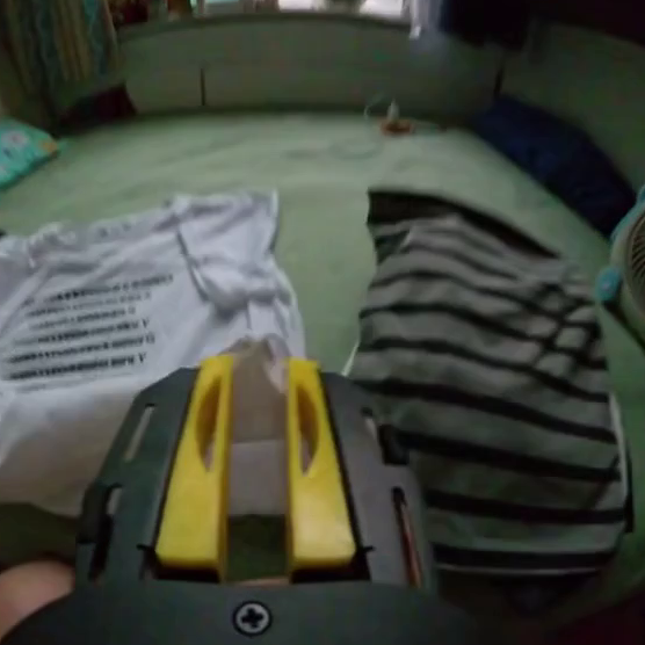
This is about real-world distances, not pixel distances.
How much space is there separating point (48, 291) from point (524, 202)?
1156 millimetres

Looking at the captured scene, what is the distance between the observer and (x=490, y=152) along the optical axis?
119.2 centimetres

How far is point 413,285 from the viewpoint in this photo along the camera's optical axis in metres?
0.308

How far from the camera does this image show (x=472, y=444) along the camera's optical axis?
0.734 ft

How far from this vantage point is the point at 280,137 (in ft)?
3.417

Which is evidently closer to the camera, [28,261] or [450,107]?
[28,261]

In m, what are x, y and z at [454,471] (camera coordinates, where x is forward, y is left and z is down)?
(0.218, -0.102, 0.105)

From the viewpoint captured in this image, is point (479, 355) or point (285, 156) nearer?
point (479, 355)

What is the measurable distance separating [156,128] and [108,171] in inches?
21.68

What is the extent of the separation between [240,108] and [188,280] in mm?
1411

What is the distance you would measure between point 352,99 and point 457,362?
1.704 meters

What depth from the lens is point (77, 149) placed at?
1061mm

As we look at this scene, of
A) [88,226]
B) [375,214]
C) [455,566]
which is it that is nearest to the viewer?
[455,566]

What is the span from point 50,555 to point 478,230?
604 mm

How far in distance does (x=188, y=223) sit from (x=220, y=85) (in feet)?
4.550

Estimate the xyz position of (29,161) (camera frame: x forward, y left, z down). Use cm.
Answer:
(88.2, 112.2, -72.3)

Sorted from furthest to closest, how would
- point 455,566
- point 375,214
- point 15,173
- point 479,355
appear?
point 15,173 > point 375,214 > point 479,355 > point 455,566

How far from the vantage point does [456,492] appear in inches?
8.33

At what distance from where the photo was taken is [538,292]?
0.320 m

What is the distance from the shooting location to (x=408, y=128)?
1207mm

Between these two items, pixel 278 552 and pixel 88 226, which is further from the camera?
pixel 88 226

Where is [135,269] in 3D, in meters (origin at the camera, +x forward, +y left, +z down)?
(0.460, 0.293, -0.094)

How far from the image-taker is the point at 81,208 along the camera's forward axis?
0.628m
